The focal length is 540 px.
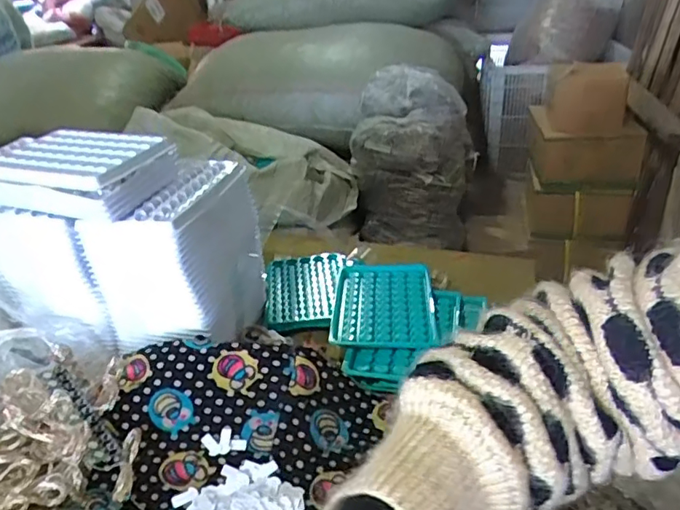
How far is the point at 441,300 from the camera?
54.1 cm

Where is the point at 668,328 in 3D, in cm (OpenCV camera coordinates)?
(15.4, 3.4, 25.6)

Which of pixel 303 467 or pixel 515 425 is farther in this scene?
pixel 303 467

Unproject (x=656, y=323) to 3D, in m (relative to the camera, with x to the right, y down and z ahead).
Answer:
(0.151, 0.033, 0.260)

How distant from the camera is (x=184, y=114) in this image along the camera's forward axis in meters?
1.950

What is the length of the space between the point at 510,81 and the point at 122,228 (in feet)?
8.780

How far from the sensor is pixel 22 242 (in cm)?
43.7

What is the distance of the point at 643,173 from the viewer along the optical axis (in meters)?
1.756

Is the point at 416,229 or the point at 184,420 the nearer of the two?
the point at 184,420

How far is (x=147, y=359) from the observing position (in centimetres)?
41.5

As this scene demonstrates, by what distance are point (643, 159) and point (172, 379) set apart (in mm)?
1729

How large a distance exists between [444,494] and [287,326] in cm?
30.6

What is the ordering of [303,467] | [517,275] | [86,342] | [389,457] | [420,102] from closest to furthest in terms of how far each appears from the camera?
1. [389,457]
2. [303,467]
3. [86,342]
4. [517,275]
5. [420,102]

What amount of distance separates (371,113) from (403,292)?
56.83 inches

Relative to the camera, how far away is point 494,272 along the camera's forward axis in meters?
0.643

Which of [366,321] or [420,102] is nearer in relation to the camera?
[366,321]

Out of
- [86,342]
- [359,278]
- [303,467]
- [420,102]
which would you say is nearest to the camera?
[303,467]

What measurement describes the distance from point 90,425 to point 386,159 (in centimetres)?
146.5

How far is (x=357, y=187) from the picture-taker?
6.436 feet

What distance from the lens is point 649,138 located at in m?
1.617

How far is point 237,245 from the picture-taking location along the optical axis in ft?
1.640

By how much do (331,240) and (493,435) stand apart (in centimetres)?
169.6

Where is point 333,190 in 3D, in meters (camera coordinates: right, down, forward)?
(-0.024, -0.219, 1.854)
